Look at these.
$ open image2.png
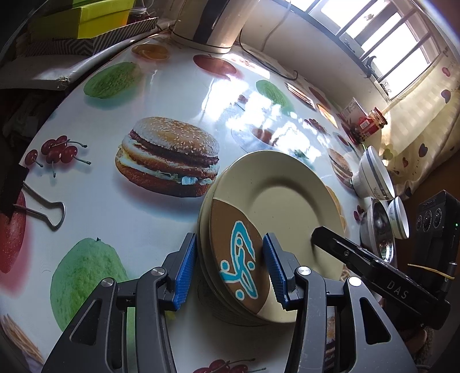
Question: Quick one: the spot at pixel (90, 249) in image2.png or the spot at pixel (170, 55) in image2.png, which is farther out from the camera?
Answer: Of the spot at pixel (170, 55) in image2.png and the spot at pixel (90, 249) in image2.png, the more remote from the camera is the spot at pixel (170, 55) in image2.png.

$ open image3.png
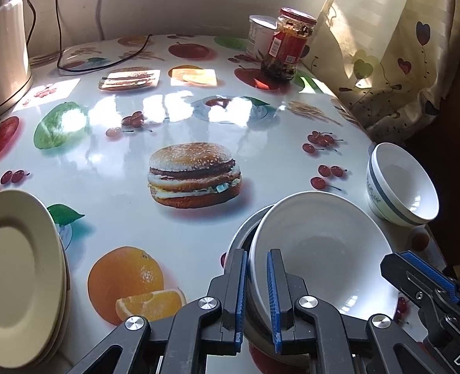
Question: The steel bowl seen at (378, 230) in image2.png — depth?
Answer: Measured from the camera, the steel bowl seen at (378, 230) in image2.png is 20.7 centimeters away.

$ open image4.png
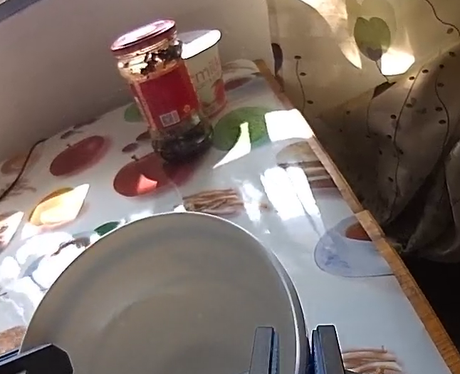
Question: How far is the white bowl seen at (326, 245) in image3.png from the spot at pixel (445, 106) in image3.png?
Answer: Taking depth into account, the white bowl seen at (326, 245) in image3.png and the spot at pixel (445, 106) in image3.png are 94.7 centimeters apart.

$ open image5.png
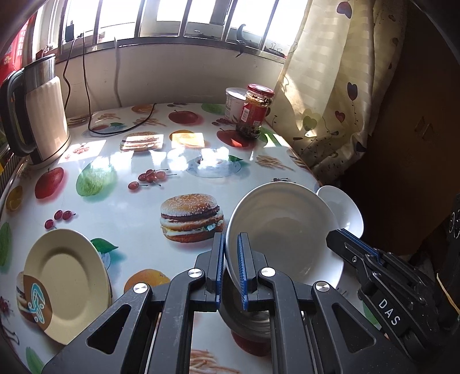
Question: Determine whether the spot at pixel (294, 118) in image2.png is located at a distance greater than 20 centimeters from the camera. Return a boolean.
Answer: true

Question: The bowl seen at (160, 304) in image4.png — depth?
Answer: The bowl seen at (160, 304) in image4.png appears at a camera distance of 16.0 centimeters.

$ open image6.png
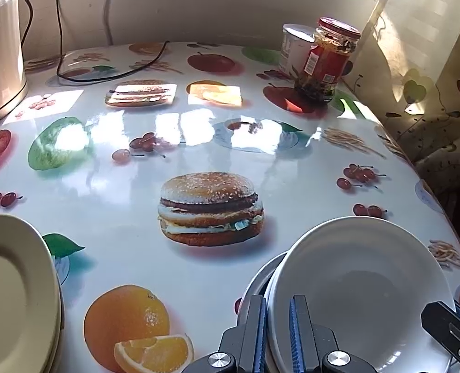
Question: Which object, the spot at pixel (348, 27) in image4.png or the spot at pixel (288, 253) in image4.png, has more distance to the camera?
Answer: For the spot at pixel (348, 27) in image4.png versus the spot at pixel (288, 253) in image4.png, the deeper object is the spot at pixel (348, 27) in image4.png.

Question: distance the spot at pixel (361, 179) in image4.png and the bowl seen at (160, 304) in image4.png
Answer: The 3D distance between the spot at pixel (361, 179) in image4.png and the bowl seen at (160, 304) in image4.png comes to 43.7 centimeters.

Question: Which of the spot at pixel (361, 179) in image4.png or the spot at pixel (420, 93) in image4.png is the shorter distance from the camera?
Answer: Of the spot at pixel (361, 179) in image4.png and the spot at pixel (420, 93) in image4.png, the shallower in depth is the spot at pixel (420, 93) in image4.png.

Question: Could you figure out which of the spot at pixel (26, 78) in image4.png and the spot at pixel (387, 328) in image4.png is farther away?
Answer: From the camera's viewpoint, the farther of the spot at pixel (26, 78) in image4.png and the spot at pixel (387, 328) in image4.png is the spot at pixel (26, 78) in image4.png.

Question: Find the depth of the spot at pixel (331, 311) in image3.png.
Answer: Looking through the camera, the spot at pixel (331, 311) in image3.png is about 6.8 centimeters away.

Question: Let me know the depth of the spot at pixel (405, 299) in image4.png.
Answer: Seen from the camera, the spot at pixel (405, 299) in image4.png lies at a depth of 23.7 centimeters.

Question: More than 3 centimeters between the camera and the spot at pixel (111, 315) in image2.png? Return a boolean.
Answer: true

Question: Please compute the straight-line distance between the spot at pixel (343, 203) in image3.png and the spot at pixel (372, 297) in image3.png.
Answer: The estimated distance from the spot at pixel (372, 297) in image3.png to the spot at pixel (343, 203) in image3.png is 7.2 centimeters.

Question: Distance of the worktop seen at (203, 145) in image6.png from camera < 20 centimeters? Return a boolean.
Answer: false

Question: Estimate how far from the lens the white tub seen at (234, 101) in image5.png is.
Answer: The image puts the white tub seen at (234, 101) in image5.png at a depth of 42.4 centimeters.

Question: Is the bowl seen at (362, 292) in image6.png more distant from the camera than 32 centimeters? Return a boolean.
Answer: false

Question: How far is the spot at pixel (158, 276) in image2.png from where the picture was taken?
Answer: From the look of it, the spot at pixel (158, 276) in image2.png is 7.2 centimeters from the camera.

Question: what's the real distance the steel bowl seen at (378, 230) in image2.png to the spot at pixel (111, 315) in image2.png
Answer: Measured in 3D, the distance from the steel bowl seen at (378, 230) in image2.png to the spot at pixel (111, 315) in image2.png is 33.4 centimeters.

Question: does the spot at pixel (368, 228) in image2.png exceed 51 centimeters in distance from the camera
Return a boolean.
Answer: false

